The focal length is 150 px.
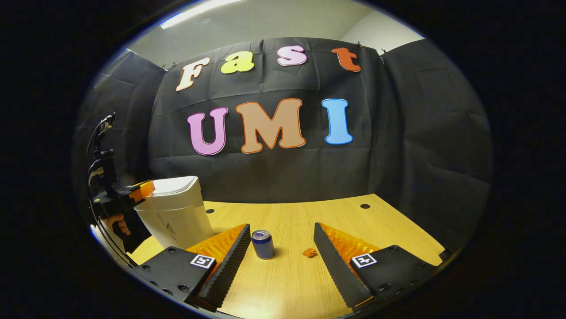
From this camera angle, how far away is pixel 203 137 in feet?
2.547

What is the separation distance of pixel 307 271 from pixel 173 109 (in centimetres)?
121.3

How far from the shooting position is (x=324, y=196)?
0.834 metres

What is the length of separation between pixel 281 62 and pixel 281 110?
1.346 feet

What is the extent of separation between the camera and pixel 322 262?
0.351 m

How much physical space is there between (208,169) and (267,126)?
45.9cm

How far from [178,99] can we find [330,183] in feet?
3.890

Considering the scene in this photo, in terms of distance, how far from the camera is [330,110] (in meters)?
0.720

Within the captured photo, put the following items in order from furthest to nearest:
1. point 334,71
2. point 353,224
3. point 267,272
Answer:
point 334,71
point 353,224
point 267,272

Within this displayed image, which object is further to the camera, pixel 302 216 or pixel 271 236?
pixel 302 216

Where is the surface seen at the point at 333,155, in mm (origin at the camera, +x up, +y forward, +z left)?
(116, 777, -304)

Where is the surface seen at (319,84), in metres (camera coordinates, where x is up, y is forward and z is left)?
(0.586, 0.684, -0.233)

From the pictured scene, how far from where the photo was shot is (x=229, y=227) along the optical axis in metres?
0.586

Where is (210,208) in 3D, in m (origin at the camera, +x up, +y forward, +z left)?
(-0.236, 0.775, 0.408)

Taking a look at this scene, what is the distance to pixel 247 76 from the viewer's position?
69.7 cm

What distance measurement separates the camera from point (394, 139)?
0.721 metres

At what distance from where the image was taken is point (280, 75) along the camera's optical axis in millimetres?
687

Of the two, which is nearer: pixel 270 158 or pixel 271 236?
pixel 271 236

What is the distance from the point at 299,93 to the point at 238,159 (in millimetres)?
551

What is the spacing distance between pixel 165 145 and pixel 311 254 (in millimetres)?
1106

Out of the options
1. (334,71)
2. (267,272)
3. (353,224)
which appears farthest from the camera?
(334,71)

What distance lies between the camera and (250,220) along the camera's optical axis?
2.139 ft

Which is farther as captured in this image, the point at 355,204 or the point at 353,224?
the point at 355,204
